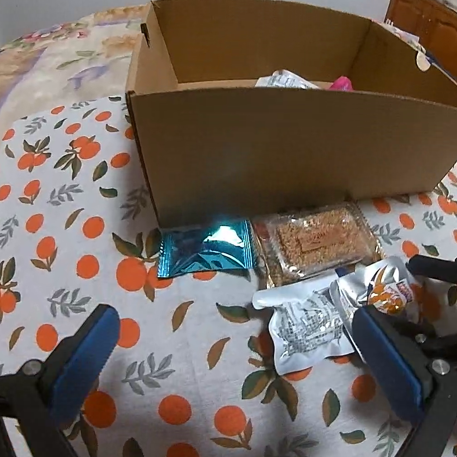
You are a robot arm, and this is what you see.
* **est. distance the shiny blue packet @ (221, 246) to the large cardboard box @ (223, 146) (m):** 0.076
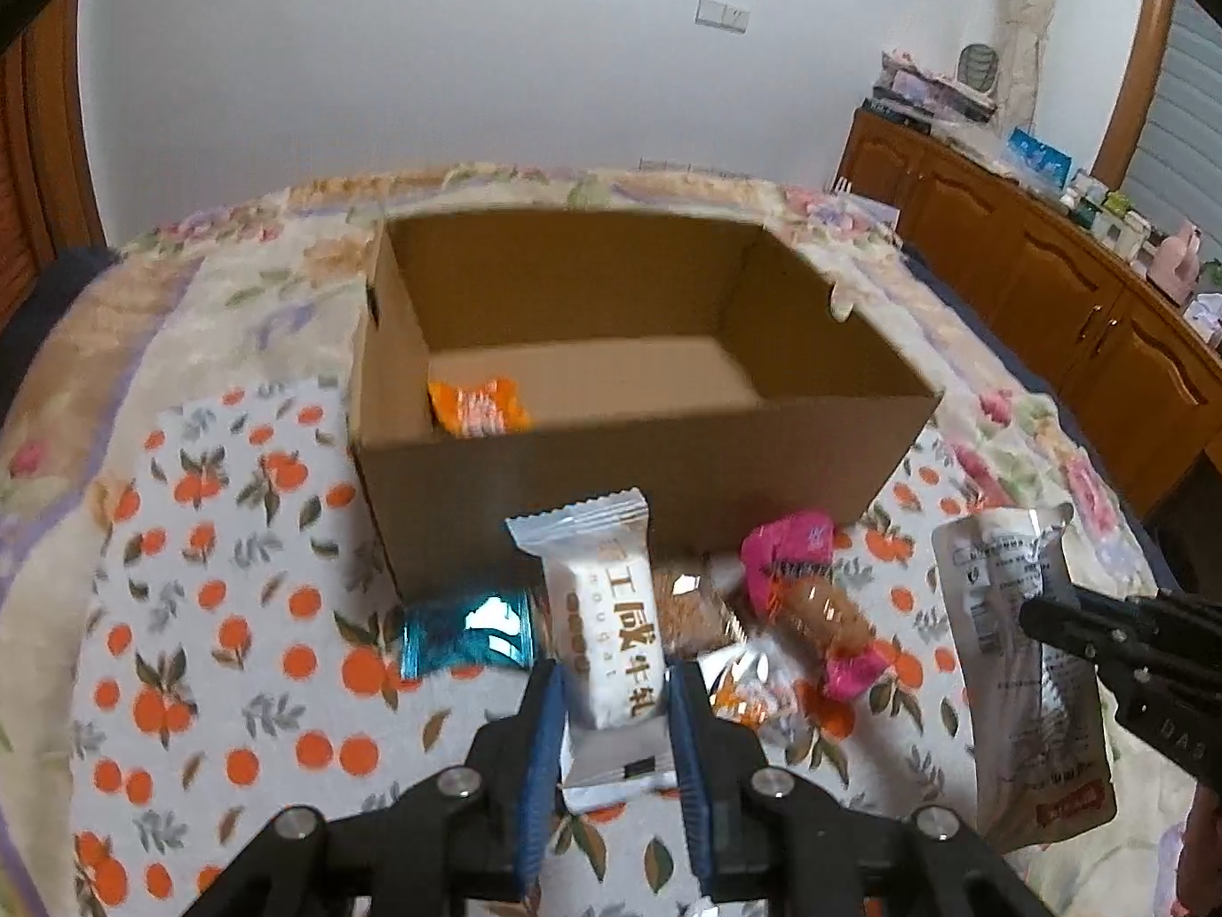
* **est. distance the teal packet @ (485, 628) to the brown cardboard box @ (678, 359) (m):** 0.299
